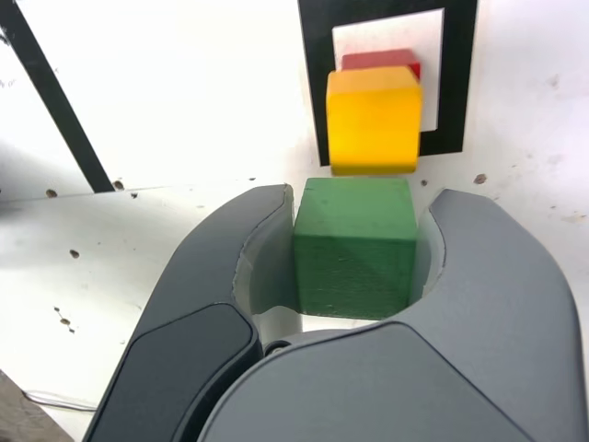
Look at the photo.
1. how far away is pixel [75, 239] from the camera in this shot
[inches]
13.0in
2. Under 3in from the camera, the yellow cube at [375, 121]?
no
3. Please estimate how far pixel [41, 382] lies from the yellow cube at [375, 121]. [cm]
57.9cm
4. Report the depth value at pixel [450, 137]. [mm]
238mm
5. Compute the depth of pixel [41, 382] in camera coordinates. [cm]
49.5cm
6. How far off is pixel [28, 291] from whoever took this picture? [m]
0.380m
